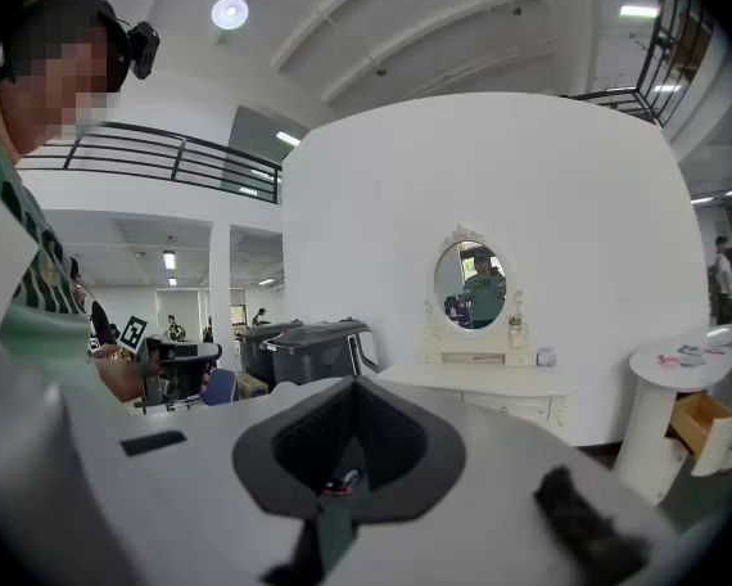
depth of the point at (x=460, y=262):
47.5 inches
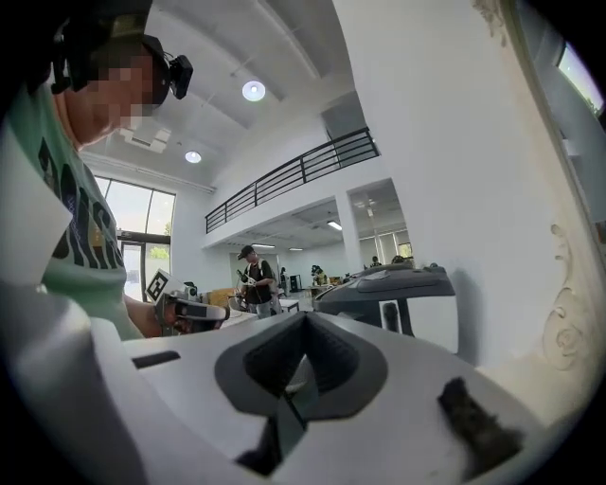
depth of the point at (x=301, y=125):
126.0 inches
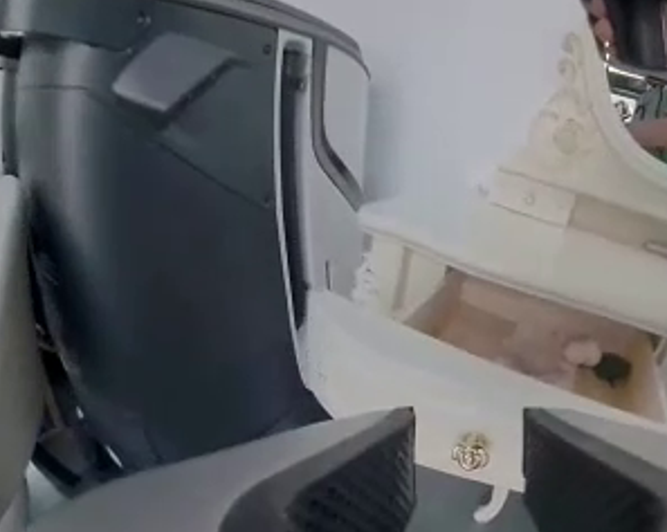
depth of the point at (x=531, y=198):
23.4 inches
